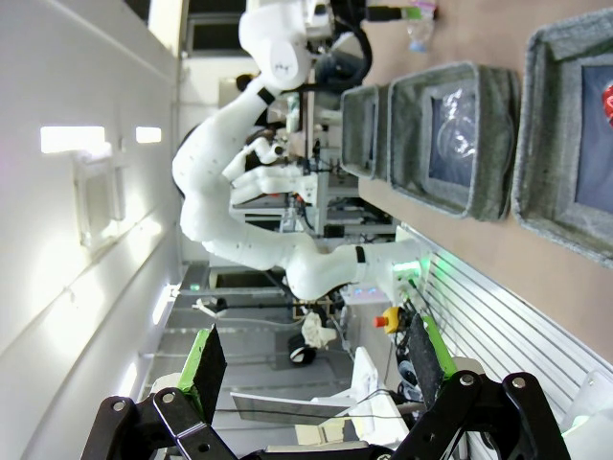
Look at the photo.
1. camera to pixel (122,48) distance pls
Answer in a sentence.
Looking through the camera, pixel (122,48) is about 3.191 m away.
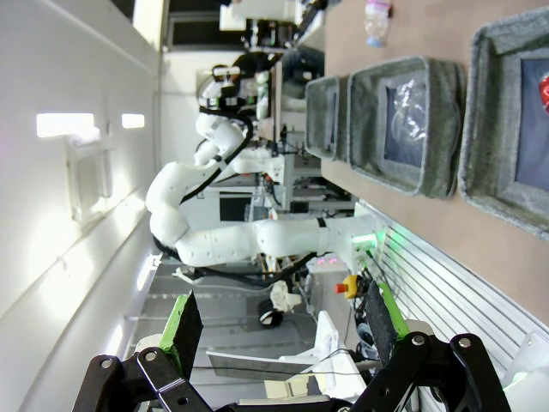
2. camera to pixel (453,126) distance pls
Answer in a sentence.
Looking through the camera, pixel (453,126) is about 0.408 m away.
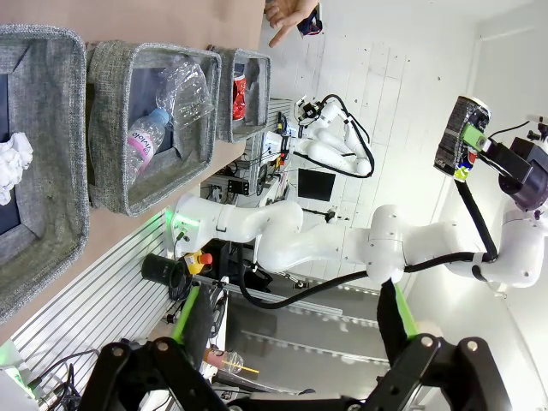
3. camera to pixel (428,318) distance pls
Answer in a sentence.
Looking through the camera, pixel (428,318) is about 3.072 m away.
